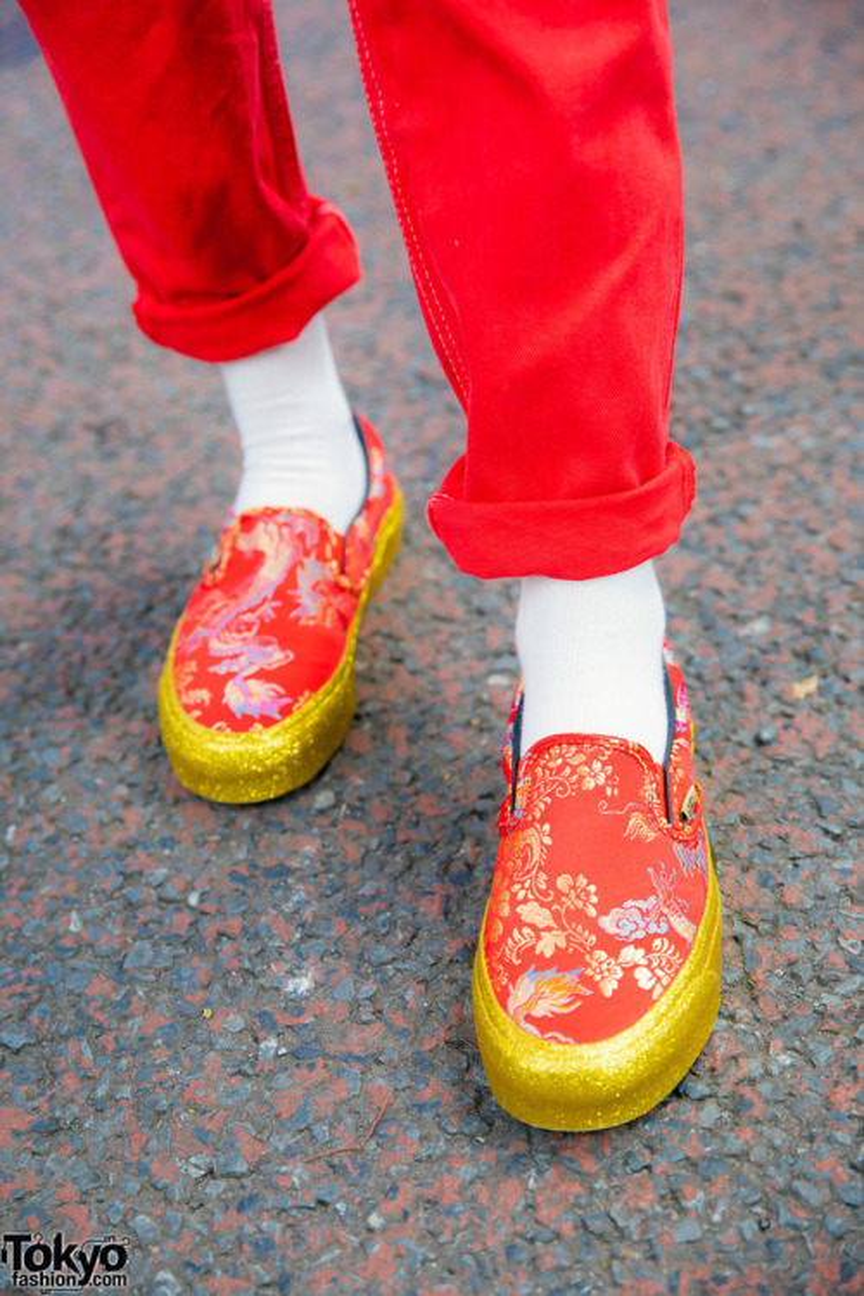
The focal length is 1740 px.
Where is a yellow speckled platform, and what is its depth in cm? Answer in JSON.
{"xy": [280, 740], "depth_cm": 91.9}
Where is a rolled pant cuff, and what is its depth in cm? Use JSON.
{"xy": [562, 526], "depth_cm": 74.1}
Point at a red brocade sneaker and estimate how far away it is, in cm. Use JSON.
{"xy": [598, 928], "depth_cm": 77.6}
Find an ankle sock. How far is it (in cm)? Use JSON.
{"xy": [296, 431], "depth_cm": 98.9}
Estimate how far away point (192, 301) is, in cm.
92.2
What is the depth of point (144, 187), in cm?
87.1
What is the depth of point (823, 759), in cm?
92.9
